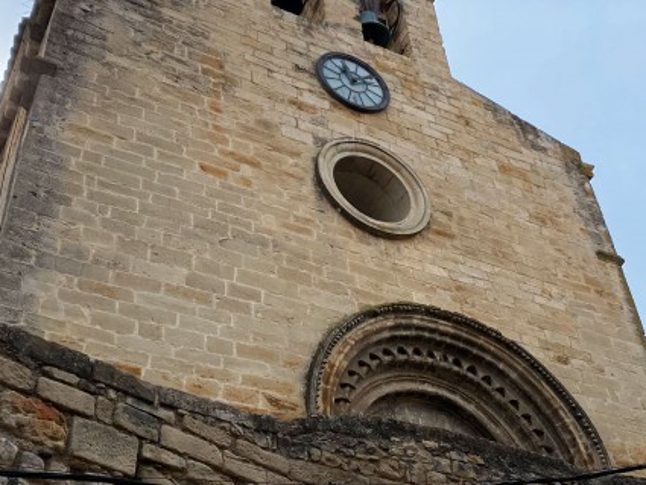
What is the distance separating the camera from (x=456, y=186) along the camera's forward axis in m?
9.64

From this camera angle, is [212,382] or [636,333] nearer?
[212,382]

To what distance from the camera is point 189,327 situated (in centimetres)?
668

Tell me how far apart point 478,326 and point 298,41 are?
388 cm

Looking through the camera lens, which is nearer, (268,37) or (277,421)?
(277,421)

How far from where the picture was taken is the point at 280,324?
23.4 ft

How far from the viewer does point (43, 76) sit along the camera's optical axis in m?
7.84

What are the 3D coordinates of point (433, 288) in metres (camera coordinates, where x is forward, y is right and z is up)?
(8.34, 0.99, -0.40)

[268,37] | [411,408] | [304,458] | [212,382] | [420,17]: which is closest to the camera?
[304,458]

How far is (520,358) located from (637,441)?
48.6 inches

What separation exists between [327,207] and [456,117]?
294 centimetres

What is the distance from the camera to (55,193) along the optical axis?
275 inches

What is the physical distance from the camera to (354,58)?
10.5m

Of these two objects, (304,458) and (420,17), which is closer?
(304,458)

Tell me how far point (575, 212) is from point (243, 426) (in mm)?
7163

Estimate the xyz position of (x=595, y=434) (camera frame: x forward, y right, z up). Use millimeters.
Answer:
(7841, 2268, -1597)

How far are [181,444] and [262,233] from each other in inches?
159

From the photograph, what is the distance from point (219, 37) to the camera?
31.1 feet

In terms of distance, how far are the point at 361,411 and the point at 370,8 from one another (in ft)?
23.2

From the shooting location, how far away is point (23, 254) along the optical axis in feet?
21.3

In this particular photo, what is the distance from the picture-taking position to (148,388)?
386cm

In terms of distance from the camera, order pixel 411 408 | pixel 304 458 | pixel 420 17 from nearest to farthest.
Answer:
pixel 304 458, pixel 411 408, pixel 420 17

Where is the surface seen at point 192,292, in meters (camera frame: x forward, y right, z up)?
(6.93, -0.97, -0.37)
